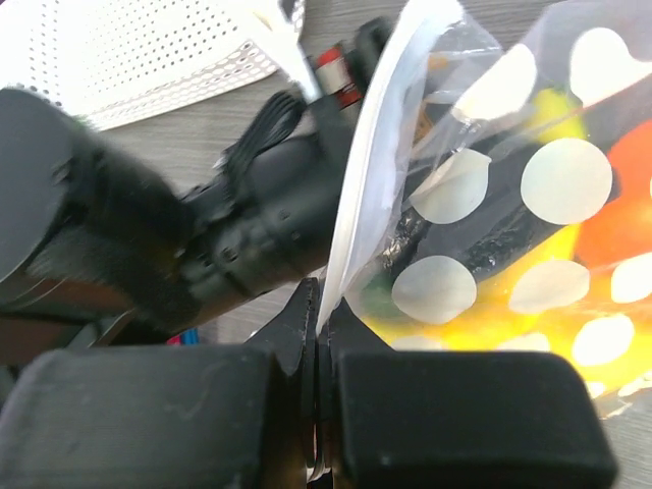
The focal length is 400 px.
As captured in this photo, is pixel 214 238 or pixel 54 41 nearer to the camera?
pixel 214 238

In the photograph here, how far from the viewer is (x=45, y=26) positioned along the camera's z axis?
449 mm

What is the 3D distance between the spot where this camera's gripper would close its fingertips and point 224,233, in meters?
0.05

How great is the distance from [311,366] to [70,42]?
55.4 cm

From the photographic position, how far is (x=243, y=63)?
318 mm

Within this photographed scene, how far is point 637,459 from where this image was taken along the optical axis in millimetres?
249

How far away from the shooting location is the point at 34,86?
430 mm

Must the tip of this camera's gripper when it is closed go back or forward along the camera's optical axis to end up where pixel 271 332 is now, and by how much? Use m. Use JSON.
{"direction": "back", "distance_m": 0.055}

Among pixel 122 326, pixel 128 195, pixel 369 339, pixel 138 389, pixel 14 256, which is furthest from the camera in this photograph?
pixel 122 326

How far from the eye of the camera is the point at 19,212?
113 millimetres

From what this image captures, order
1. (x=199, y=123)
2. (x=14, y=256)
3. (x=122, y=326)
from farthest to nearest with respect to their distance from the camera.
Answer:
(x=199, y=123) → (x=122, y=326) → (x=14, y=256)

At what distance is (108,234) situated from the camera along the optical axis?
0.421 feet

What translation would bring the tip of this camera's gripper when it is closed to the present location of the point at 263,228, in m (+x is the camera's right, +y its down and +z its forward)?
(-0.022, -0.024, 0.005)

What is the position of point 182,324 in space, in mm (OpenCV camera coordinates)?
(-63, 35, 173)

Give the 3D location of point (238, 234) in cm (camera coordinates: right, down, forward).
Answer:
(-3.5, -0.4, 15.8)

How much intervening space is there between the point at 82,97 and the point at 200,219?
1.336 feet

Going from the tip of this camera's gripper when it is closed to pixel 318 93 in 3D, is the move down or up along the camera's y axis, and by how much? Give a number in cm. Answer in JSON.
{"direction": "up", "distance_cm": 7.0}

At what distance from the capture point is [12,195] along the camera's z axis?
0.374ft

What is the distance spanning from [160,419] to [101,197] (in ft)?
0.37

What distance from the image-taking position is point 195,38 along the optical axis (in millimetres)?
394

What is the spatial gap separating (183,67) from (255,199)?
0.660 ft

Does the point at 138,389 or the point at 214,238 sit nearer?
the point at 138,389

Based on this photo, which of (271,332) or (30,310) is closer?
(271,332)

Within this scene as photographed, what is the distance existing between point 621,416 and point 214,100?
41.3cm

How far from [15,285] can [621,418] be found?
0.33 m

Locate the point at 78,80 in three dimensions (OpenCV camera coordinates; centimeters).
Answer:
(-28.8, -18.9, 45.8)

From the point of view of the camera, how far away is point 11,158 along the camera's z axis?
0.380 ft
